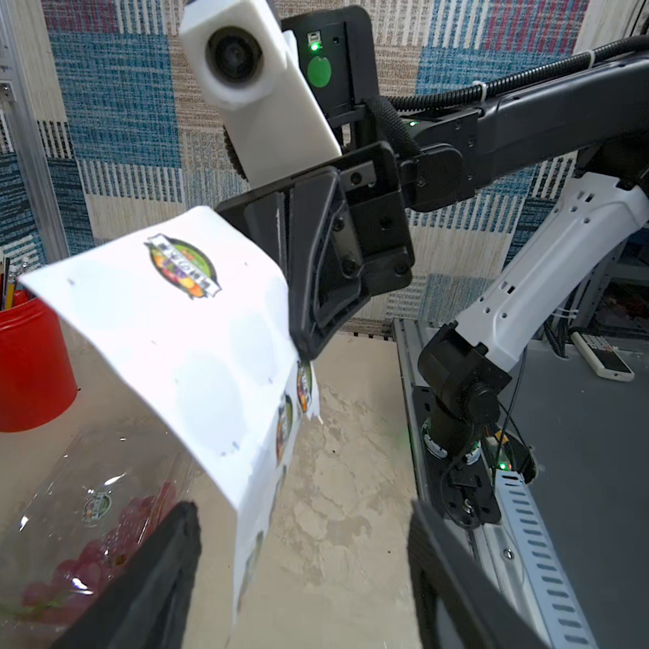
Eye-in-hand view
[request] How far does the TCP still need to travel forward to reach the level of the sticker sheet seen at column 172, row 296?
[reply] That'd be 1.2 centimetres.
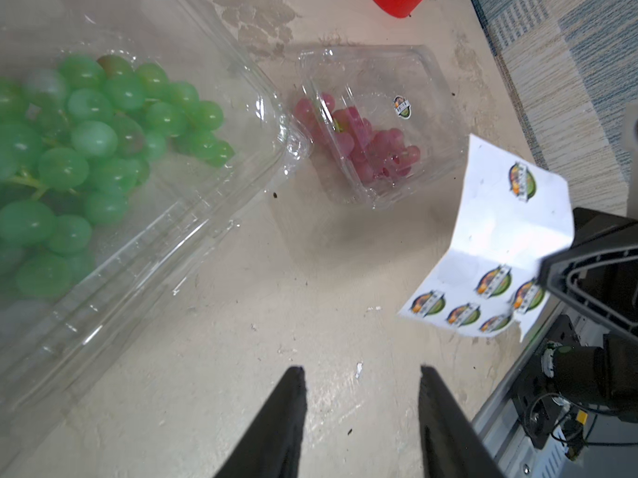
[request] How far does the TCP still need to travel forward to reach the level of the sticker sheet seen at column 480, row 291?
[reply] That'd be 7.6 centimetres.
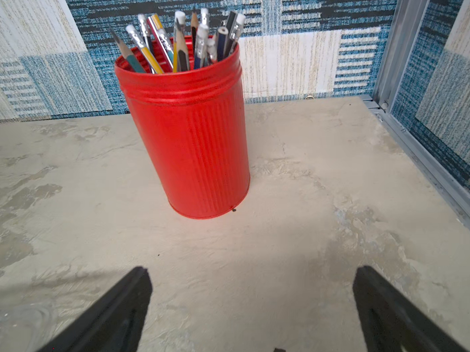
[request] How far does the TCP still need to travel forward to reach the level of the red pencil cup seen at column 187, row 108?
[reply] That'd be 11.7 centimetres.
